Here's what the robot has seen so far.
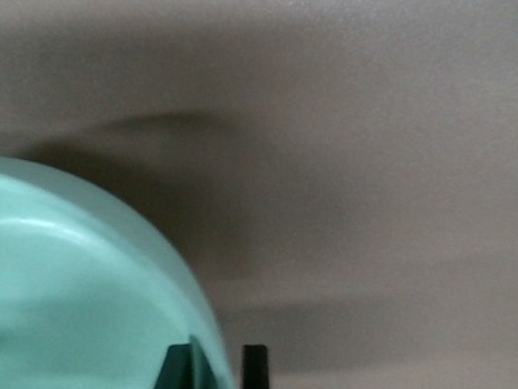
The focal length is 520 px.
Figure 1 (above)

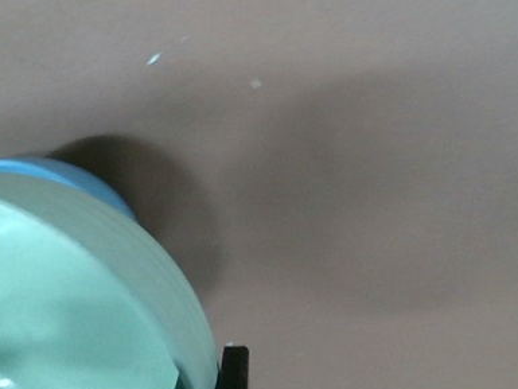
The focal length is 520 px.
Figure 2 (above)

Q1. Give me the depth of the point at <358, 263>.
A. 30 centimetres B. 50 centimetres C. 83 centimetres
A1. A. 30 centimetres

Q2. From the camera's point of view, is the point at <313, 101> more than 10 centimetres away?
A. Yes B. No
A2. A. Yes

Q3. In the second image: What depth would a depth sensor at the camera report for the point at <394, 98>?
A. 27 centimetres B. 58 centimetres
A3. A. 27 centimetres

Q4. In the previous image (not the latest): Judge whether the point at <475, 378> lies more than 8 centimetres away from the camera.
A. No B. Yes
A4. B. Yes

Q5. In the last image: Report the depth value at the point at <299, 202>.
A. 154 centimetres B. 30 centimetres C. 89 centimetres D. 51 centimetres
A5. B. 30 centimetres

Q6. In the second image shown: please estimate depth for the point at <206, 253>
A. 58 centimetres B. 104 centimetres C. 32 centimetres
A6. C. 32 centimetres

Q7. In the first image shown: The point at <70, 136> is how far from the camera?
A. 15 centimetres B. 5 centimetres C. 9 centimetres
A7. A. 15 centimetres

